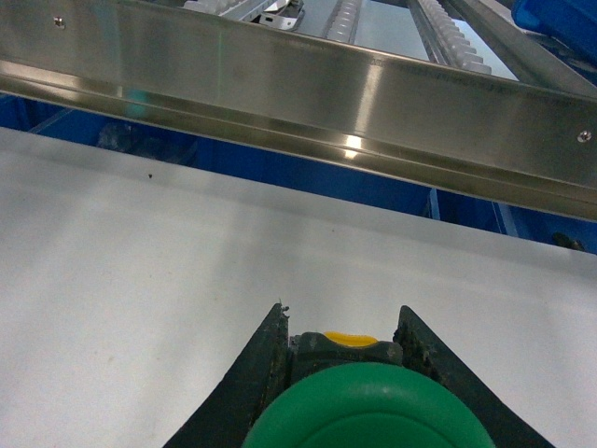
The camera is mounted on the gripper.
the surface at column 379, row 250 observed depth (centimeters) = 37.8
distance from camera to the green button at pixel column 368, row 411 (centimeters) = 6.0
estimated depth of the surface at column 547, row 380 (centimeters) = 31.4
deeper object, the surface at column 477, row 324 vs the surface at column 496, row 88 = surface at column 477, row 324
